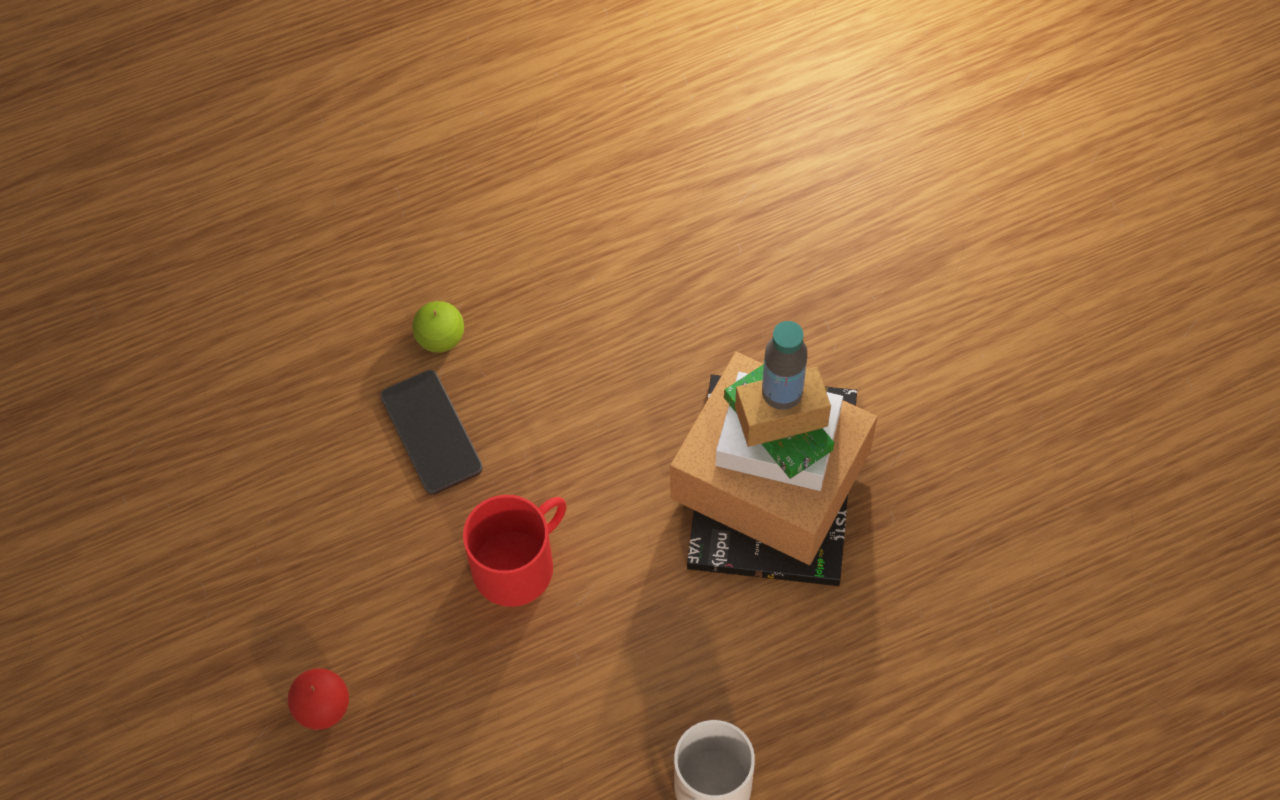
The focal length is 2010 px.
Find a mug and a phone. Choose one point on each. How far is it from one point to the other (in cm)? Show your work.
Mug: at (511, 548), depth ~ 224.5 cm
Phone: at (431, 432), depth ~ 230.6 cm
Difference across the image ~ 16.0 cm
Depth difference = 230.6 - 224.5 = 6.1 cm
Distance = sqrt(difference across the image**2 + depth difference**2) = sqrt(16.0**2 + 6.1**2) = 17.1 cm
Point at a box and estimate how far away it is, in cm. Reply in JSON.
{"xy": [778, 421], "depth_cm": 207.2}
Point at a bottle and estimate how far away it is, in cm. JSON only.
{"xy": [784, 366], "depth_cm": 198.9}
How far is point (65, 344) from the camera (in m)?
2.374
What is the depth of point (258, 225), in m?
2.443
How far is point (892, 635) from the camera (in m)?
2.196
